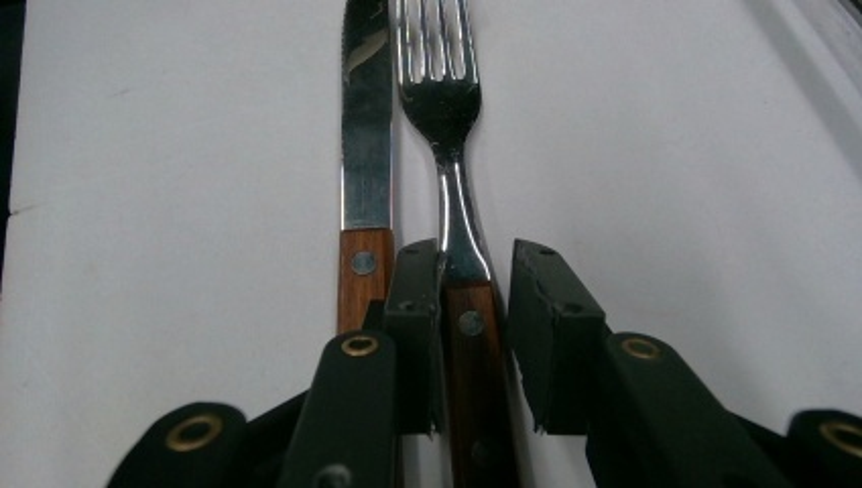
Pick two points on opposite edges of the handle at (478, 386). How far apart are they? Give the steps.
Physical size ≈ 1.0 cm
Edge pixels: (447, 390), (504, 383)
Apparent size = √((504 − 447)² + (390 − 383)²) = 57 px
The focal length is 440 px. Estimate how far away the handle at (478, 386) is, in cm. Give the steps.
Depth = focal length × physical size / apparent size = 440 × 1.0 / 57 = 7.7 cm
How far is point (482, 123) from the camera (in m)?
0.126
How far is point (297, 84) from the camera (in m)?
0.134
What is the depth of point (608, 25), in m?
0.140
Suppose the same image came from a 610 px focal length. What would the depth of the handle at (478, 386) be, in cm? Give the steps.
Depth = focal length × physical size / apparent size = 610 × 1.0 / 57 = 10.7 cm
